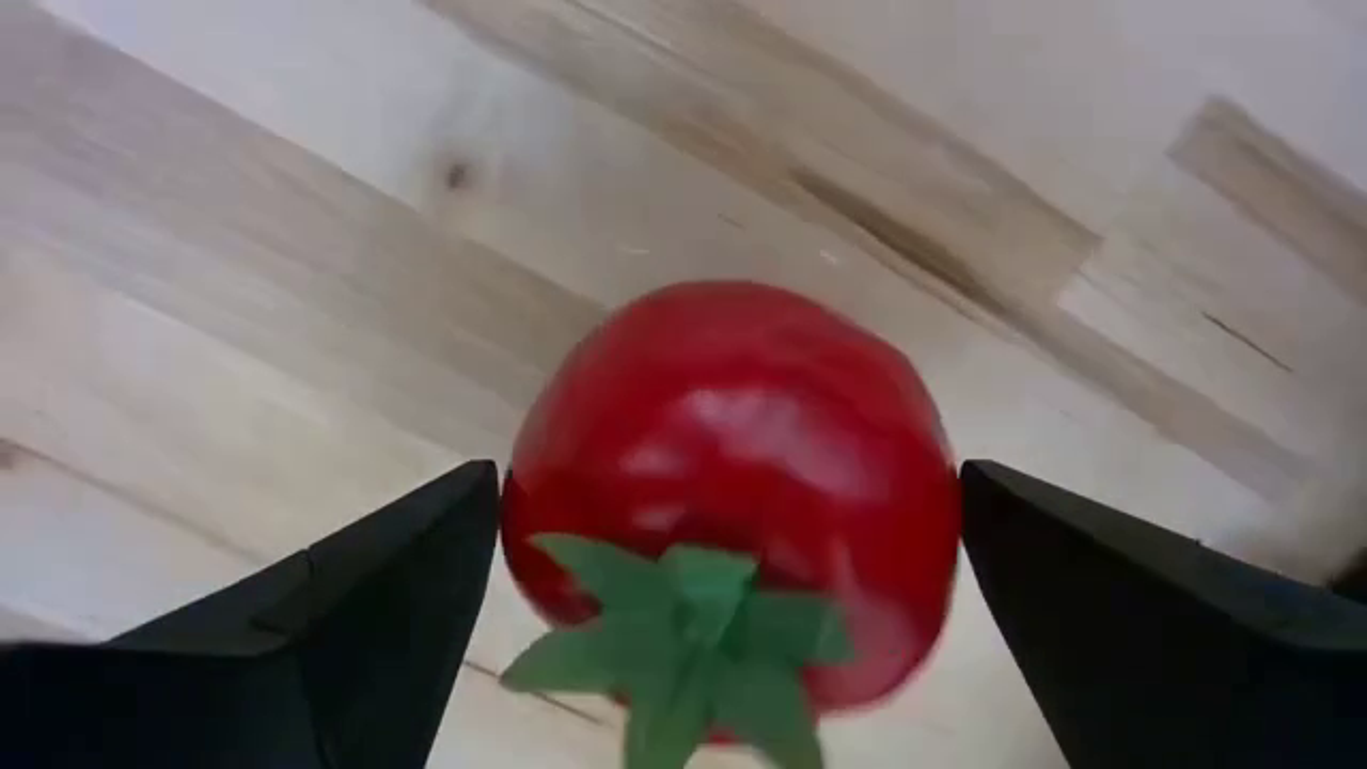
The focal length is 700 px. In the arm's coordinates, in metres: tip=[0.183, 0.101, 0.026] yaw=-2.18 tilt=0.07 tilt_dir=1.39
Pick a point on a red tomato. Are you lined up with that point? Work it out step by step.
Red tomato: at (727, 481)
Where the gripper would land: (748, 497)
Offset right in the picture ≈ -0.004 m
Offset up in the picture ≈ 0.015 m
Picture right, in the arm's axes = (cos(yaw), sin(yaw)) = (cos(-2.18), sin(-2.18)) = (-0.572, -0.820)
Picture up, in the arm's axes = (-sin(yaw), cos(yaw)) = (0.820, -0.572)
Move = offset right · picture right + offset up · picture up = -0.004 · (-0.572, -0.820) + 0.015 · (0.820, -0.572) = (0.015, -0.005) m
Target = tip + move = (0.183, 0.101) + (0.015, -0.005) = (0.198, 0.096) m
Length of the move = √(0.015² + (-0.005)²) = 0.016 m
Lined up (within 0.02 m)? 0.016 < 0.02, so yes
